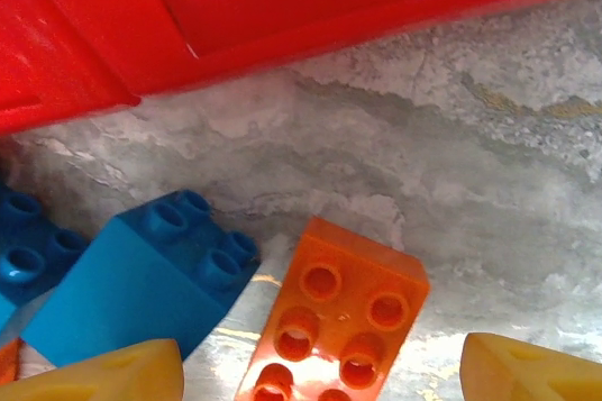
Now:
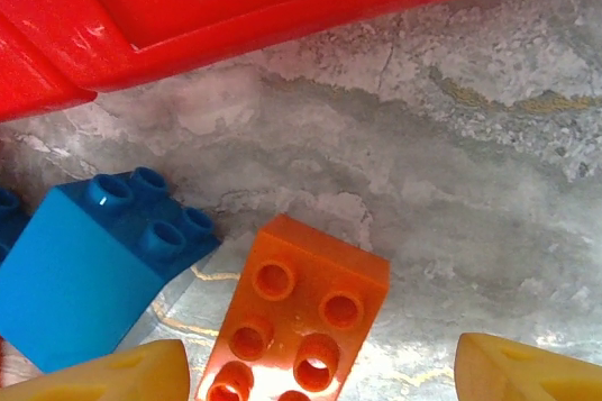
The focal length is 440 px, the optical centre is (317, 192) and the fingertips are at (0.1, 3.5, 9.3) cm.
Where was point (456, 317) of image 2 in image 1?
[484, 312]
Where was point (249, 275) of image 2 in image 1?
[296, 278]
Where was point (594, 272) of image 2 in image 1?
out of view
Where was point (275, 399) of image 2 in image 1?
[316, 397]
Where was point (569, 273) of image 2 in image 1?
[590, 268]
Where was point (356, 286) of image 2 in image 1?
[400, 287]
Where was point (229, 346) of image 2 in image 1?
[273, 348]
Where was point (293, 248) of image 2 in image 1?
[339, 251]
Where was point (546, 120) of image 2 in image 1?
[571, 124]
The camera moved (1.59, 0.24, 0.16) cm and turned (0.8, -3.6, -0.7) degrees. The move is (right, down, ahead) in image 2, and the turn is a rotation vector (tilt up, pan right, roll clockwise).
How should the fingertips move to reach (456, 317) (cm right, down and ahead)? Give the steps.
In image 1: (484, 312)
Lens distortion: small
Without the rotation = (484, 312) rotated by (-0.8, 3.6, 0.7) degrees = (516, 324)
Shift in x = 516 − 456 = 60 px
Pixels from centre = 516 − 317 = 199 px
Depth = (focal length × move right − pixels from centre × move ahead) / shift = (440 × 1.59 − 199 × 0.16) / 60 = (699.6 − 31.84) / 60 = 667.76 / 60 = 11.1 cm
Right of the camera = (x − centre x) × depth / focal length = (456 − 317) × 11.1 / 440 = 3.5 cm
Down from the camera = (y − centre y) × depth / focal length = (317 − 192) × 11.1 / 440 = 3.2 cm
Offset = (right, down, depth) − fingertips = (3.5, 3.2, 11.1) − (0.1, 3.5, 9.3) = (3.4, -0.3, 1.8) cm
If I closed now, would that point be between the fingertips? no
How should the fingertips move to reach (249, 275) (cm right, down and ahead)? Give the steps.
In image 1: (296, 278)
Lens distortion: small
Without the rotation = (296, 278) rotated by (-0.8, 3.6, 0.7) degrees = (323, 284)
Shift in x = 323 − 249 = 74 px
Pixels from centre = 323 − 317 = 6 px
Depth = (focal length × move right − pixels from centre × move ahead) / shift = (440 × 1.59 − 6 × 0.16) / 74 = (699.6 − 0.96) / 74 = 698.64 / 74 = 9.4 cm
Right of the camera = (x − centre x) × depth / focal length = (249 − 317) × 9.4 / 440 = -1.5 cm
Down from the camera = (y − centre y) × depth / focal length = (275 − 192) × 9.4 / 440 = 1.8 cm
Offset = (right, down, depth) − fingertips = (-1.5, 1.8, 9.4) − (0.1, 3.5, 9.3) = (-1.6, -1.7, 0.1) cm
If I closed now, would that point be between the fingertips? maybe
